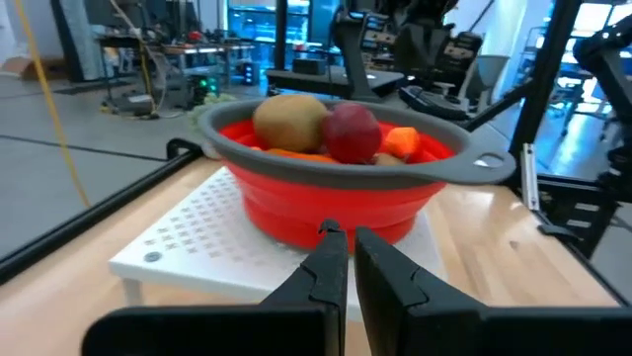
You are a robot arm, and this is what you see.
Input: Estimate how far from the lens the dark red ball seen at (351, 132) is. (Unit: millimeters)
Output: 239 millimetres
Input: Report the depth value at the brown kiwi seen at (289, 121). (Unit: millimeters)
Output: 262 millimetres
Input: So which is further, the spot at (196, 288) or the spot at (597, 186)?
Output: the spot at (597, 186)
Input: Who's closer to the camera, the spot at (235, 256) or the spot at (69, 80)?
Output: the spot at (235, 256)
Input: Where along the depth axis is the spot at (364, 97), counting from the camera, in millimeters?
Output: 761 millimetres
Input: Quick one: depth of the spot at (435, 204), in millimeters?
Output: 639 millimetres
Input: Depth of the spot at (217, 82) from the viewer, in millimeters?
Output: 5333 millimetres
